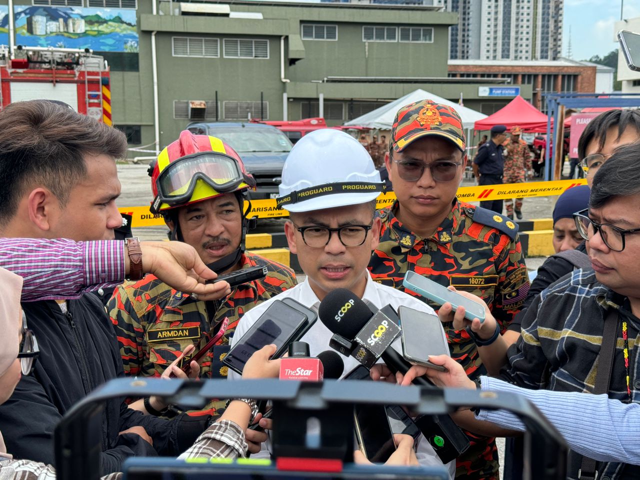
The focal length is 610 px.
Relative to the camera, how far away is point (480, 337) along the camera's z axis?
238 centimetres

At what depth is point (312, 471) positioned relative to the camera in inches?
32.4

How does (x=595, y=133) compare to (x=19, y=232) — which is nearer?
(x=19, y=232)

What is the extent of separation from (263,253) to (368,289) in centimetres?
695

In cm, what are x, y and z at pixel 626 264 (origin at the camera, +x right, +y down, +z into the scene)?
(99, 8, 196)

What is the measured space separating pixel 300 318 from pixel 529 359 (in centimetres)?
94

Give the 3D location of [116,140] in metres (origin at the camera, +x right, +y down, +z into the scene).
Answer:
(-0.76, -0.37, 2.26)

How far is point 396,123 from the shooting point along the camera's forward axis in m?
3.29

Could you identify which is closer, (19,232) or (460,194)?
(19,232)

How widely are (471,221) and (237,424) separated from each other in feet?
6.35

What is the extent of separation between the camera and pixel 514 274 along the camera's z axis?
10.2ft

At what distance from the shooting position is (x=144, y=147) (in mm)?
38000

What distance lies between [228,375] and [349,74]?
4330 cm

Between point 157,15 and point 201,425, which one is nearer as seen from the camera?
point 201,425

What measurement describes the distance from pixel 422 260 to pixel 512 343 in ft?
2.51

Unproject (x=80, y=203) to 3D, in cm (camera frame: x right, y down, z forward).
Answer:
(-82, -12, 209)

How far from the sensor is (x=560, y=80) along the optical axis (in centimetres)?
7131

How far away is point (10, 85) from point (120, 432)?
43.9 feet

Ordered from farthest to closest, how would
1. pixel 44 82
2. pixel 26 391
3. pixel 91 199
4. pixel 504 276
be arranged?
pixel 44 82, pixel 504 276, pixel 91 199, pixel 26 391

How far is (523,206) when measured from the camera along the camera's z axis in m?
17.6

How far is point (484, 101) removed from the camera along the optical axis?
138 feet

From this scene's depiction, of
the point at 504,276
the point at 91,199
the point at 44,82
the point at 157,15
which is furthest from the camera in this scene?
the point at 157,15

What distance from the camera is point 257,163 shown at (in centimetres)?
1298
